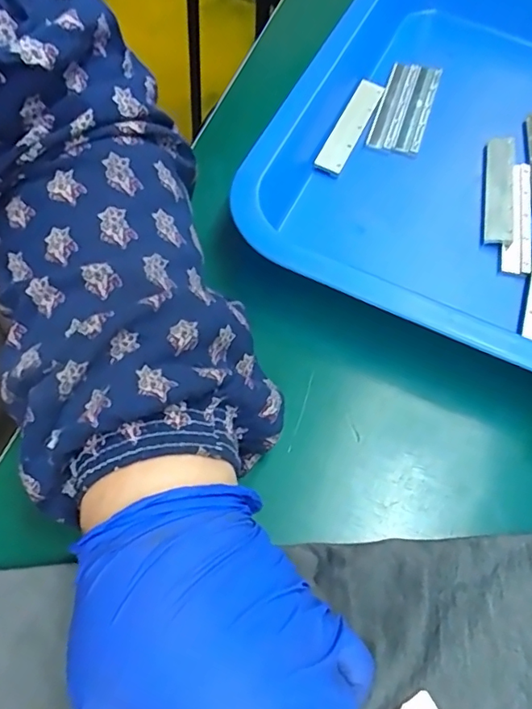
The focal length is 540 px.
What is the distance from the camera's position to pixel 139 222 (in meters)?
0.229

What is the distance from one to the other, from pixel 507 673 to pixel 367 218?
238 mm

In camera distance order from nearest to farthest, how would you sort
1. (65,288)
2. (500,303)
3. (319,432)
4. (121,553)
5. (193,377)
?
(121,553)
(193,377)
(65,288)
(319,432)
(500,303)

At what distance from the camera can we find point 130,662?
0.153 meters

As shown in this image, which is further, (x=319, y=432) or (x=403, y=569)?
(x=319, y=432)

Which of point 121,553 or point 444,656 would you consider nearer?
point 121,553

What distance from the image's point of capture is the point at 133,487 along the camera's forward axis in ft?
0.591

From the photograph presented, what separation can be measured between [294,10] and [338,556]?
110.9 cm

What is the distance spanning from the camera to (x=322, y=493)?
24.2 centimetres

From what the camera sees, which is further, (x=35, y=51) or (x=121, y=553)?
(x=35, y=51)

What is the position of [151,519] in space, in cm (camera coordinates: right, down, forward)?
(-3.6, 5.2, 16.9)

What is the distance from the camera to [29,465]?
19.1 centimetres

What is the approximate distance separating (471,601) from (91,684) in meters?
0.150

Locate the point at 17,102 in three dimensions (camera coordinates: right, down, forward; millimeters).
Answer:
(-92, -92, 213)

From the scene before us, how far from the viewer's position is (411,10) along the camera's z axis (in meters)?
0.422

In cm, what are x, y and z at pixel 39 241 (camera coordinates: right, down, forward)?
(-9.0, -4.4, 22.5)

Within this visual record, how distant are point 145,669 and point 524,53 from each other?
462 mm

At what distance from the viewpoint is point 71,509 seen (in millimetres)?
207

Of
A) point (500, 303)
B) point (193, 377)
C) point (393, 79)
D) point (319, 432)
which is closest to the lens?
point (193, 377)

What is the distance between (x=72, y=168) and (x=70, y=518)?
0.139 metres

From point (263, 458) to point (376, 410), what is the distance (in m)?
0.062

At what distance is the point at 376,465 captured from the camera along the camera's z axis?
24.7 centimetres

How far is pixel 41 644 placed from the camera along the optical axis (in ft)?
0.682
